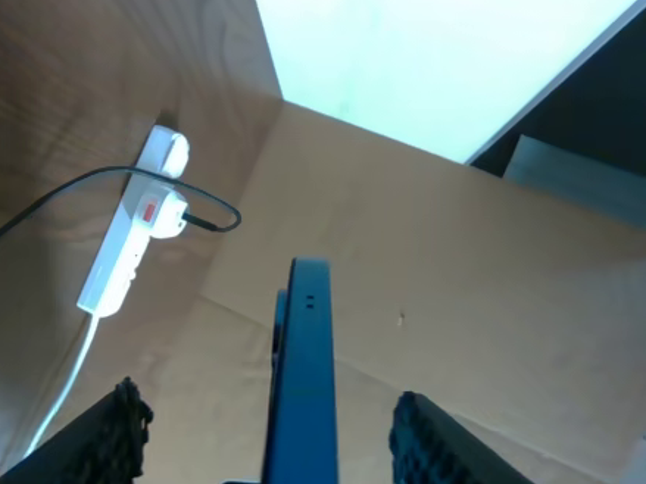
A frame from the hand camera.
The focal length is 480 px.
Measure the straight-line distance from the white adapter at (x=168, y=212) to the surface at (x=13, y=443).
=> 28 cm
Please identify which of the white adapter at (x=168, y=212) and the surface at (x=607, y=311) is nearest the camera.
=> the white adapter at (x=168, y=212)
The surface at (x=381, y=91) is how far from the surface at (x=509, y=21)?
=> 27 cm
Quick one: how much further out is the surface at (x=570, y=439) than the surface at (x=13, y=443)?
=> 36 cm
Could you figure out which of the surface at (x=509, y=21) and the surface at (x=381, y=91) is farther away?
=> the surface at (x=381, y=91)
